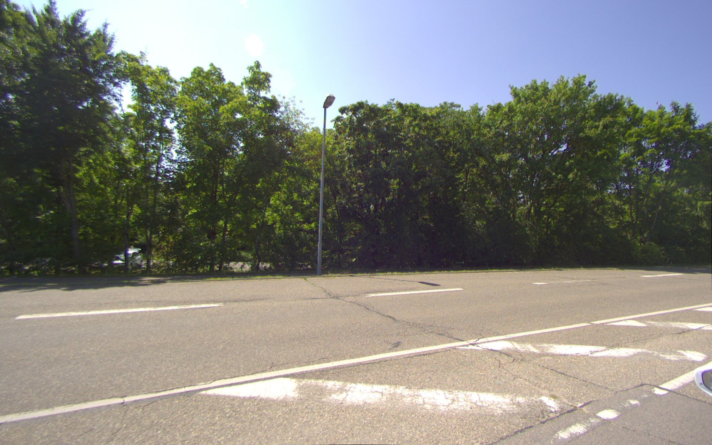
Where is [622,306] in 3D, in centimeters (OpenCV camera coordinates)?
(526, 155, 728)

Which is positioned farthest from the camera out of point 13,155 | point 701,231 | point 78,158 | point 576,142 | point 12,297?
point 701,231

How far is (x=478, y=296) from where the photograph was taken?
8.14 m

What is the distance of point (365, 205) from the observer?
760 inches

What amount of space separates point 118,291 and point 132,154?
11885 mm

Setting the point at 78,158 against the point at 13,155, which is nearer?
the point at 13,155

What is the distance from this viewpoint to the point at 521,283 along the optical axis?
1032 cm

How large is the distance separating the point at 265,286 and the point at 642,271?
14295 millimetres

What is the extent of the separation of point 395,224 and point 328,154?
16.6ft

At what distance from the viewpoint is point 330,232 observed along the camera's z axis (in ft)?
64.5

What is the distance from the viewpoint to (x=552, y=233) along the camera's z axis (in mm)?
24672

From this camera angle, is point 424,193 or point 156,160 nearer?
point 156,160

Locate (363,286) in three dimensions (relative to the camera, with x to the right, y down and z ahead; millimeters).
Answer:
(113, 1457, 9049)

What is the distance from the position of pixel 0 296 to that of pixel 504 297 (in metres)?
10.0

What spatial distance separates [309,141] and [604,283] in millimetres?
14954

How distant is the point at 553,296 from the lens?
828 centimetres

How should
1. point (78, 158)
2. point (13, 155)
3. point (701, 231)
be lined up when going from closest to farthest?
point (13, 155) < point (78, 158) < point (701, 231)

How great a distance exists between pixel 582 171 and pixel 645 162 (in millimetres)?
10496

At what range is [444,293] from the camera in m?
8.32

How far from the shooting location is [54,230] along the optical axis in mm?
16220

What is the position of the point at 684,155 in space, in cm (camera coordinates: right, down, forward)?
(2385, -491, 2675)

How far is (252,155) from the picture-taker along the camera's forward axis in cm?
1619

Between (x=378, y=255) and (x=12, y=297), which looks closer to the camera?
(x=12, y=297)
